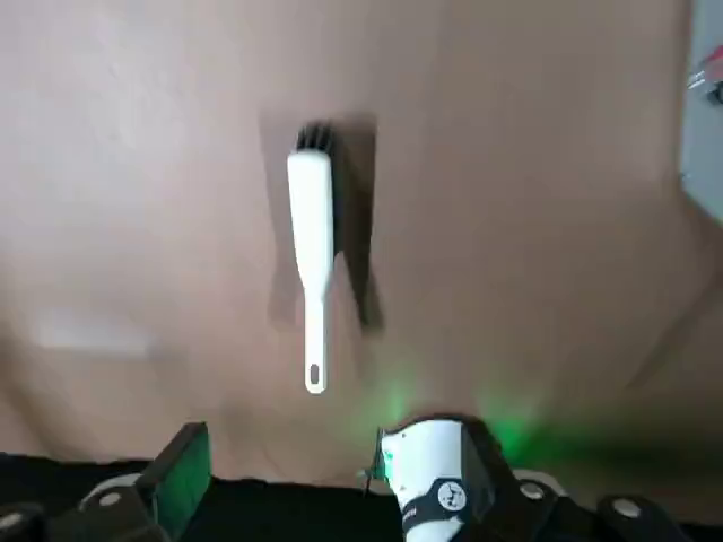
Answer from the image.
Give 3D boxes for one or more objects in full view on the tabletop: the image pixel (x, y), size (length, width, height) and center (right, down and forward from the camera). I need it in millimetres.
1. white brush: [310, 165], [284, 39, 78], [-46, -1, 474] mm

